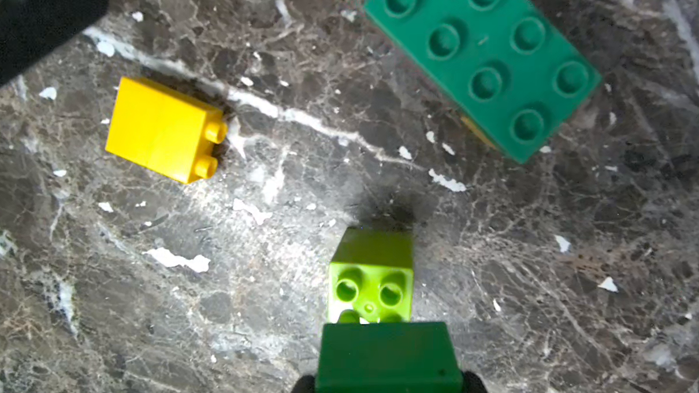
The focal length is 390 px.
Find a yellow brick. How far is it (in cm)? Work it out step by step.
Position in the image: (165, 129)
Endpoints: (149, 169), (181, 94)
Apparent span = sqrt((181 - 149)^2 + (169 - 94)^2) = 82 px
Real span ≈ 3.4 cm
Distance = focal length * real span / apparent span = 390 * 3.4 / 82 = 16.2 cm
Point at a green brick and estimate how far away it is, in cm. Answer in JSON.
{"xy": [450, 9], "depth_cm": 10.8}
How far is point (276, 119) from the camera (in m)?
0.176
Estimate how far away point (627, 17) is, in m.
0.159
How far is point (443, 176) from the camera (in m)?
0.175
